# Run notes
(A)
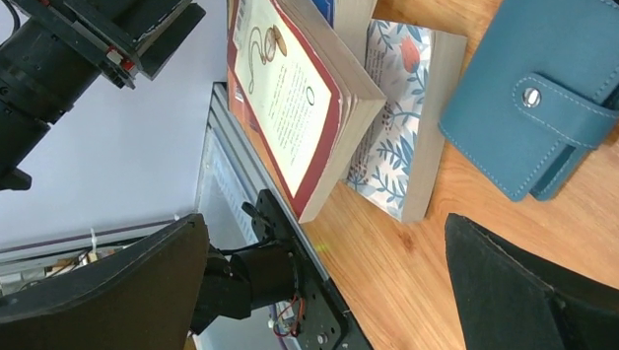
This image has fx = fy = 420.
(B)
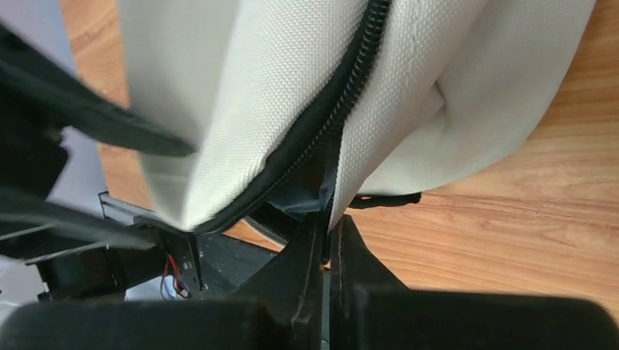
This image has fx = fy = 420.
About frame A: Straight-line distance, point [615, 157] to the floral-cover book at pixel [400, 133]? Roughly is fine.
12 cm.
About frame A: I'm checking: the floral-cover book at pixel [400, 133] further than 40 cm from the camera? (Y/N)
N.
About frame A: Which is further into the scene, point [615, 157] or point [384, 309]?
Point [384, 309].
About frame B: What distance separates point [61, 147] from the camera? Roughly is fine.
22 cm.
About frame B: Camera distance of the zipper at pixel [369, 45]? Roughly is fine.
9 cm.
